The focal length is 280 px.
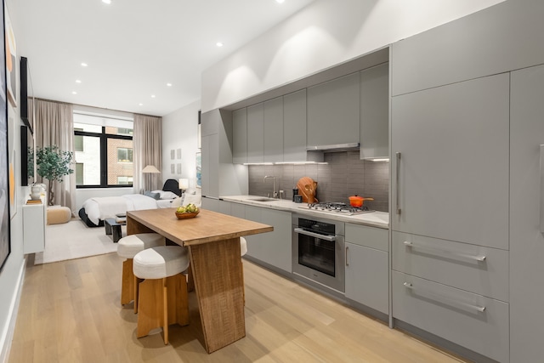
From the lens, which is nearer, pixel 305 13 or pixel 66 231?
pixel 305 13

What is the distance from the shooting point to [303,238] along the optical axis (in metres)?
3.05

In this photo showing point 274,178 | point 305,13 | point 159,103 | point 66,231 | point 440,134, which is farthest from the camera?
point 159,103

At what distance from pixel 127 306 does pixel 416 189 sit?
8.96 ft

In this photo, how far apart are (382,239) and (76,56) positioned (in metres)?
5.23

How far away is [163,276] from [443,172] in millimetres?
2089

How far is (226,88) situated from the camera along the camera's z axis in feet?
14.0

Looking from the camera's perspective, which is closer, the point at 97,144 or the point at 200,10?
the point at 200,10

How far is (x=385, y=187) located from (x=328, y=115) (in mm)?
968

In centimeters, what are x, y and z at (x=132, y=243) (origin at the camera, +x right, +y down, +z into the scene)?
(-119, 53, 238)

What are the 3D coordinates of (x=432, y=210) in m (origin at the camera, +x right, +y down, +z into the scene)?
(1.15, 0.21, 2.00)

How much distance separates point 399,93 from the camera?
85.7 inches

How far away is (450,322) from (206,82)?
4.55m

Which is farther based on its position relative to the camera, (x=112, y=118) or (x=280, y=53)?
(x=112, y=118)

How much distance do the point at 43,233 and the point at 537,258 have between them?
192 inches

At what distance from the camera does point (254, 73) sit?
3.73 m

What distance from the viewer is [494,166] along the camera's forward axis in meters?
1.73

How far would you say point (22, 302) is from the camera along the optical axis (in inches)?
106

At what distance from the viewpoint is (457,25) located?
1859 millimetres

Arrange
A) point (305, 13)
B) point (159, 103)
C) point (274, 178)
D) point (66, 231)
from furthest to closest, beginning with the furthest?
point (159, 103) > point (66, 231) > point (274, 178) > point (305, 13)

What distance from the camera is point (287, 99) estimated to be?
3.56 metres

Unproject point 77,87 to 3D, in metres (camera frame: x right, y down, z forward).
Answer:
(-4.29, -2.07, 6.17)

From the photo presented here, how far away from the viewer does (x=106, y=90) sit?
631 centimetres
